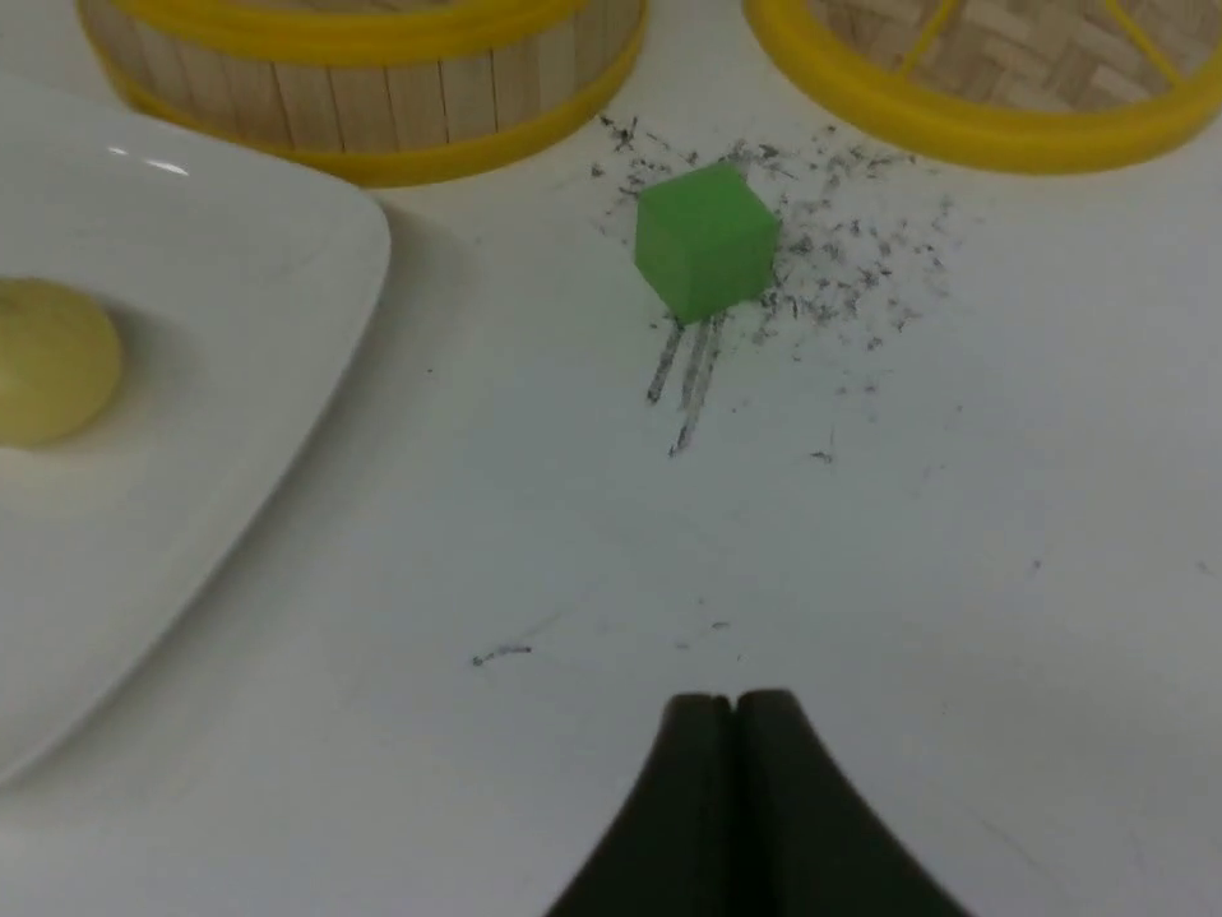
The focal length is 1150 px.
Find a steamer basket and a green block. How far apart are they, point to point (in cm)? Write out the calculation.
Steamer basket: pixel (393, 91), depth ≈ 39.0 cm
Green block: pixel (704, 225), depth ≈ 37.7 cm
Offset across the image ≈ 11.5 cm
Depth offset = 39.0 − 37.7 = 1.3 cm
Total distance = √(offset across the image² + depth offset²) = √(11.5² + 1.3²) = 11.6 cm
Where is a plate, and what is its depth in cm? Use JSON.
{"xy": [29, 559], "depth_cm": 32.1}
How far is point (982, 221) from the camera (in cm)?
44.1
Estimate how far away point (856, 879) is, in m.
0.08
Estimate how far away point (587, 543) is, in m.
0.35
